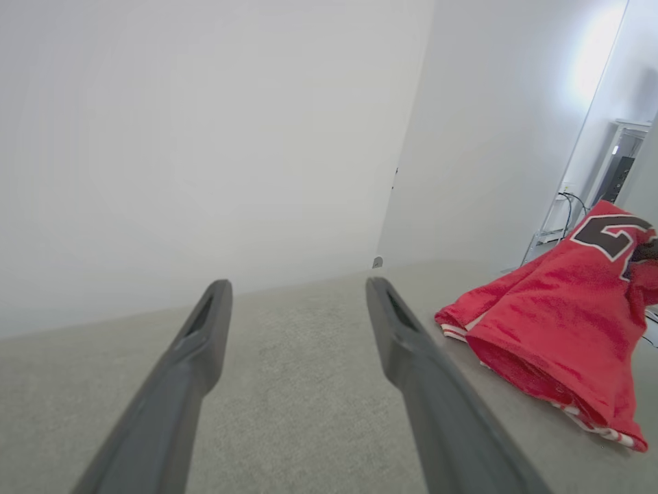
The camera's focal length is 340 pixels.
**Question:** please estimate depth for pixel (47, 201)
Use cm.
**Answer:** 36.7

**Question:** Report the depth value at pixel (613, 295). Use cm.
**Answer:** 31.4

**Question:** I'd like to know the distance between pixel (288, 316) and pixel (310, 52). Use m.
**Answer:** 0.403

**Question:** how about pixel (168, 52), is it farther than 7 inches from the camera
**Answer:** Yes

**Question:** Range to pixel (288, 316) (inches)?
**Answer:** 14.1

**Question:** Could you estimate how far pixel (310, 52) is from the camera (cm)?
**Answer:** 51.5

